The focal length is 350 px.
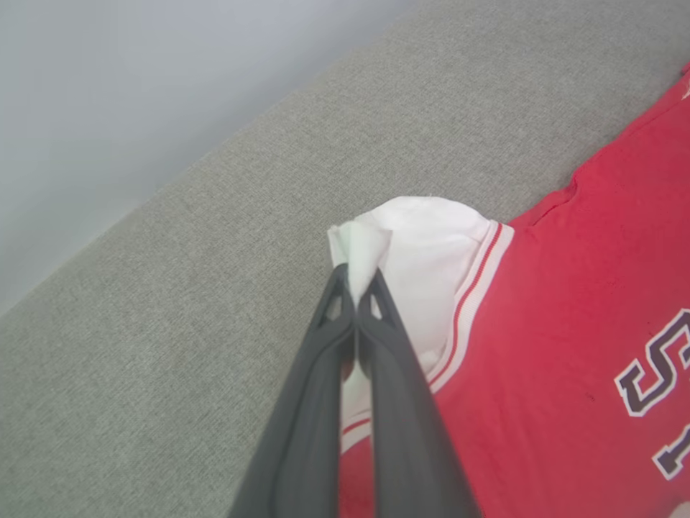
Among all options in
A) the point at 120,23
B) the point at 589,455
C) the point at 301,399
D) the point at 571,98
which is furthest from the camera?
the point at 120,23

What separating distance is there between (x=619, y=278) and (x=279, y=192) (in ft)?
0.730

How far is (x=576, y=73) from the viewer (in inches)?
10.10

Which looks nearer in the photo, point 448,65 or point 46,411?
point 46,411

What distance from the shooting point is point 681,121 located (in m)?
0.225

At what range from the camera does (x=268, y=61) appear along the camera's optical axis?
16.37 inches

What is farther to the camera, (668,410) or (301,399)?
(668,410)

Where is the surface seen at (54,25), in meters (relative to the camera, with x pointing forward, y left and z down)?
(0.269, 0.226, -0.181)

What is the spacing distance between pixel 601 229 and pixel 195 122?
1.353 ft

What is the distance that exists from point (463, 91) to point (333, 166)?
4.69 inches

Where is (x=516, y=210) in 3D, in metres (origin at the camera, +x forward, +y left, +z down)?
(0.219, -0.111, -0.032)

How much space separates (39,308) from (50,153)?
0.172 m

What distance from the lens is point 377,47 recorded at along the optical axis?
0.985ft

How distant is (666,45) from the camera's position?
10.24 inches

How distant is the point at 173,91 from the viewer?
0.369m

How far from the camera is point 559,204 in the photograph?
0.704 feet

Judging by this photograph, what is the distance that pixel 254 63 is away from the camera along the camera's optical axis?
0.405 meters

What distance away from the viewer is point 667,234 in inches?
7.93

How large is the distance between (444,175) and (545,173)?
0.069m

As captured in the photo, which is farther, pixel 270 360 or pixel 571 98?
pixel 571 98

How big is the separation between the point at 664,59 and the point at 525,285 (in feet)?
0.807

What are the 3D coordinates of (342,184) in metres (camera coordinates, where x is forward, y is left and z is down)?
(0.242, 0.001, -0.052)

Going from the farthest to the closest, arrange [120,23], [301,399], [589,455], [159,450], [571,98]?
[120,23], [571,98], [159,450], [589,455], [301,399]
